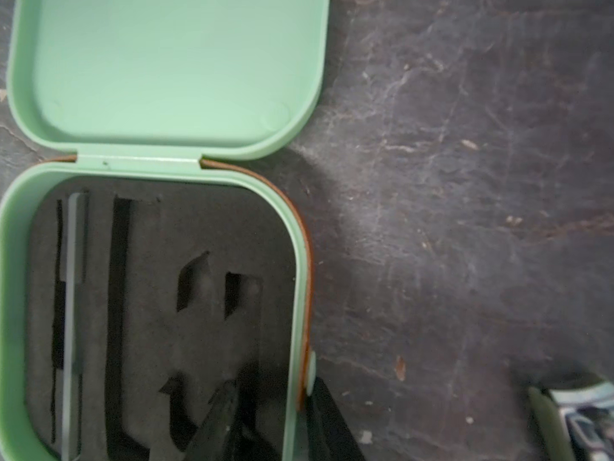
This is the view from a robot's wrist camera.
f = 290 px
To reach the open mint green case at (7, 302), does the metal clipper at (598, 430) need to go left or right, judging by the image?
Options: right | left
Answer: left
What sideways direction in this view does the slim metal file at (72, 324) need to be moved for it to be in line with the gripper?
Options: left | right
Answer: right
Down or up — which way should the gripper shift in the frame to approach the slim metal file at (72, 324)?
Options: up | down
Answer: up
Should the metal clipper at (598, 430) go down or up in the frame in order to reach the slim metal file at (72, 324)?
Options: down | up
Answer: up
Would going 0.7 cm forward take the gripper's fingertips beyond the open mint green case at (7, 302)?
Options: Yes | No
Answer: No
